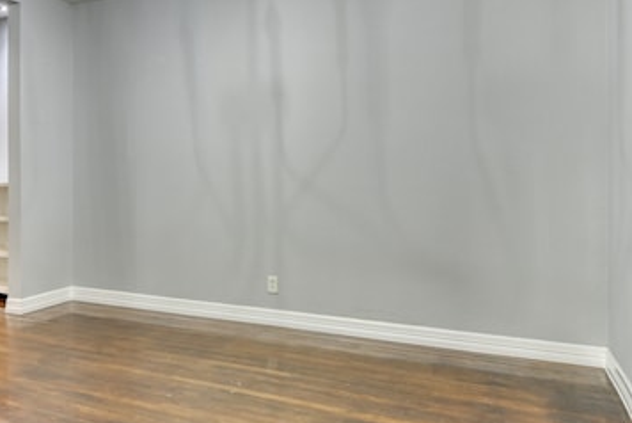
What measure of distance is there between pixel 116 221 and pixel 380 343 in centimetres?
248

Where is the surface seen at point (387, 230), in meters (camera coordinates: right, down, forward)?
(0.48, 0.12, 3.91)

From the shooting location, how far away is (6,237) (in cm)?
520

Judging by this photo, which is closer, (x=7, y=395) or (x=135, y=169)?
(x=7, y=395)

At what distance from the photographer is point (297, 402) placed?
2.89 m

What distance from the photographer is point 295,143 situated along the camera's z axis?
4115mm

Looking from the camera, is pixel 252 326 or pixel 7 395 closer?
pixel 7 395

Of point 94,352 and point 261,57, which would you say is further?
point 261,57

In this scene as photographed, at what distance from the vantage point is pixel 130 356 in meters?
3.49

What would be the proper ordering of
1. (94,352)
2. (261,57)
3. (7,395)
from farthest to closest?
1. (261,57)
2. (94,352)
3. (7,395)

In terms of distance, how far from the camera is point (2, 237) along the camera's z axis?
205 inches

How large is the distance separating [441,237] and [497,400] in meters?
1.13

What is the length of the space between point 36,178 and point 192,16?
192 cm

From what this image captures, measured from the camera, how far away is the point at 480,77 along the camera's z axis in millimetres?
3647

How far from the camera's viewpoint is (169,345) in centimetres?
373

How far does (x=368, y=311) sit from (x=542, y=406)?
4.31 ft

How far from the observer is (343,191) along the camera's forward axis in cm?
400

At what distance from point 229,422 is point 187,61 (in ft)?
9.55

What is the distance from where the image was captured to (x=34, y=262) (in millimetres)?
4498

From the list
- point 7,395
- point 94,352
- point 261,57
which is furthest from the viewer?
point 261,57

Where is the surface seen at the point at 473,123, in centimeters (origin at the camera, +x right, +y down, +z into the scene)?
(100, -58, 368)

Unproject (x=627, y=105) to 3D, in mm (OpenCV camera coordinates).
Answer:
(1544, -541, 2948)

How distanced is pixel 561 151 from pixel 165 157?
115 inches
